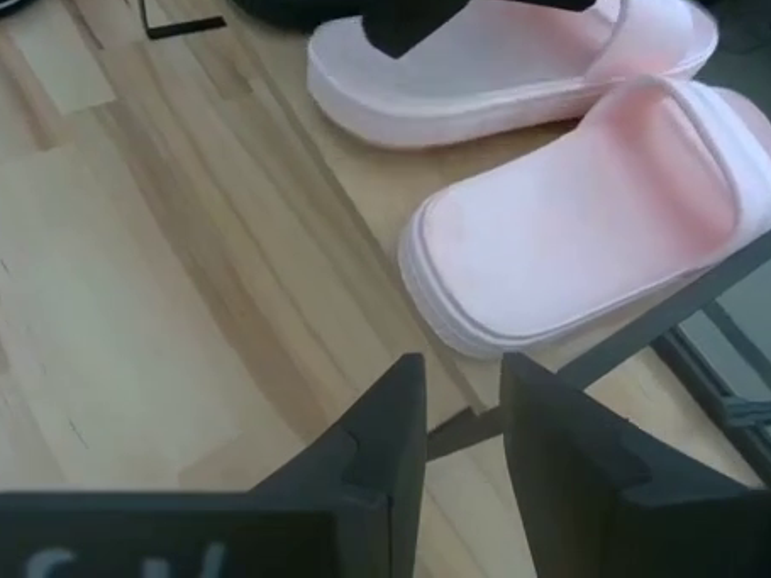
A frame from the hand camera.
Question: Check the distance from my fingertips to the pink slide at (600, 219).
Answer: 16.9 cm

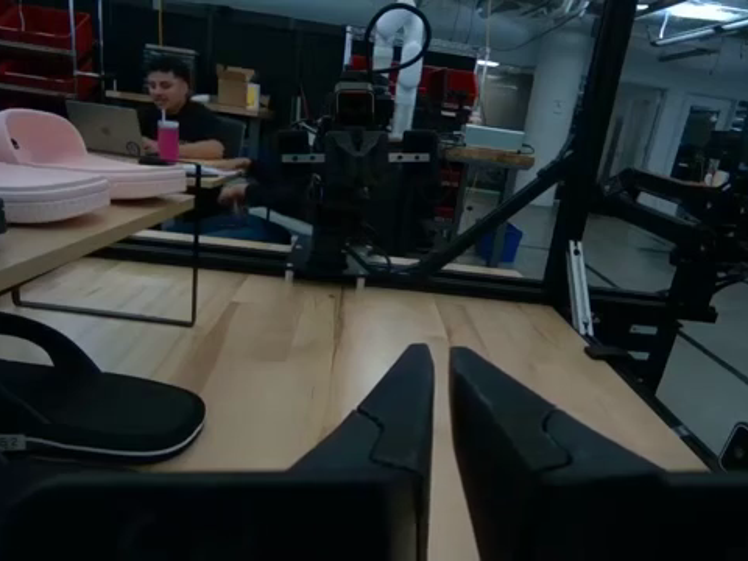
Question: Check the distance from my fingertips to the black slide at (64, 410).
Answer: 36.3 cm

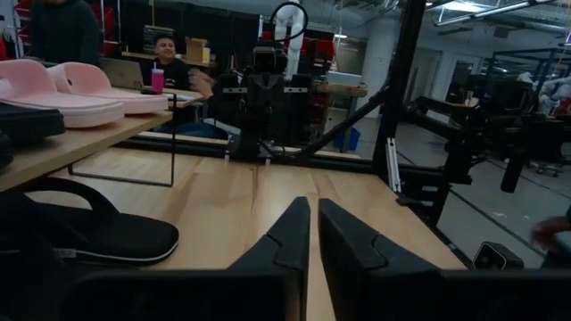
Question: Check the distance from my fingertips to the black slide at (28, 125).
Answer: 28.9 cm

